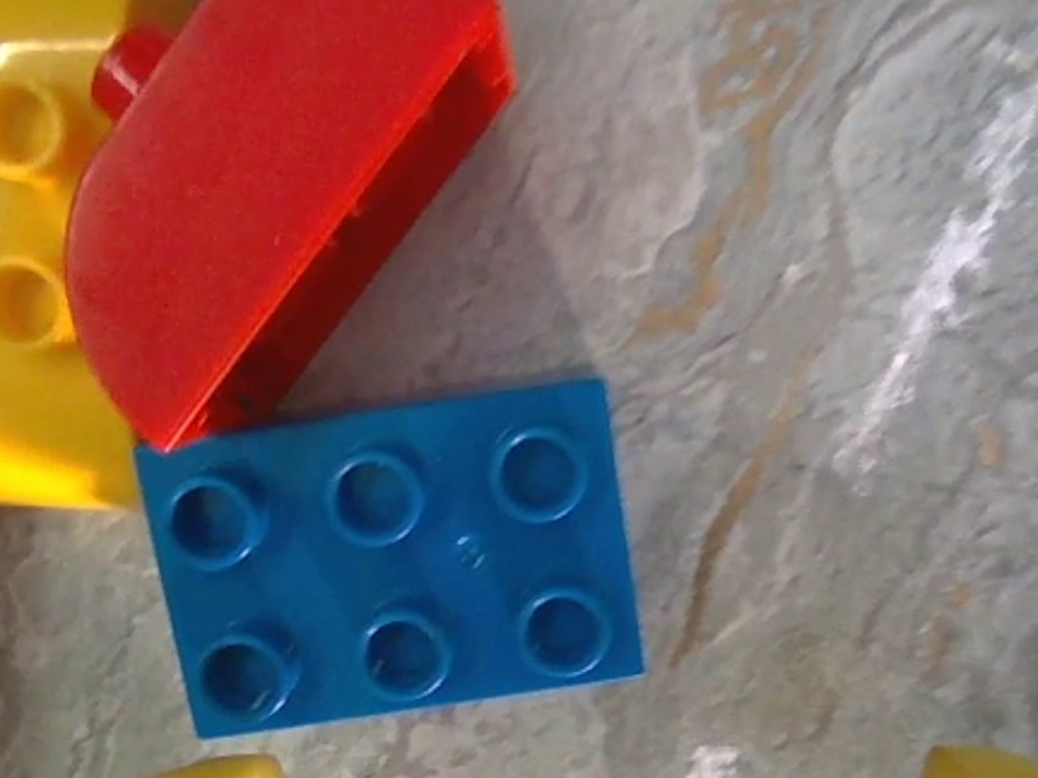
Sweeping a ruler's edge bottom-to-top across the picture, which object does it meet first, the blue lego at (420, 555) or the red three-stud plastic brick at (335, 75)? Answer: The blue lego
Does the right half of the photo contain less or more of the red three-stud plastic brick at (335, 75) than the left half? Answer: Less
